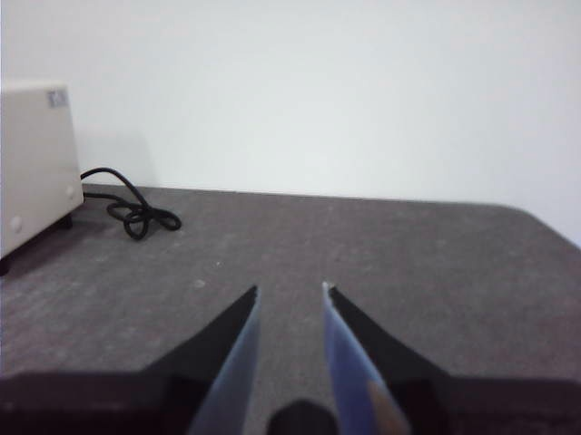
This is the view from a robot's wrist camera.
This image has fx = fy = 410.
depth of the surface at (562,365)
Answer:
It's 37.0 centimetres away.
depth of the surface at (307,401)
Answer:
It's 31.8 centimetres away.
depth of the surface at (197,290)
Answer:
It's 45.9 centimetres away.
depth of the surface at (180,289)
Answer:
It's 45.9 centimetres away.
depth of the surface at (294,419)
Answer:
It's 30.2 centimetres away.
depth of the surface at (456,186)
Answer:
It's 77.3 centimetres away.
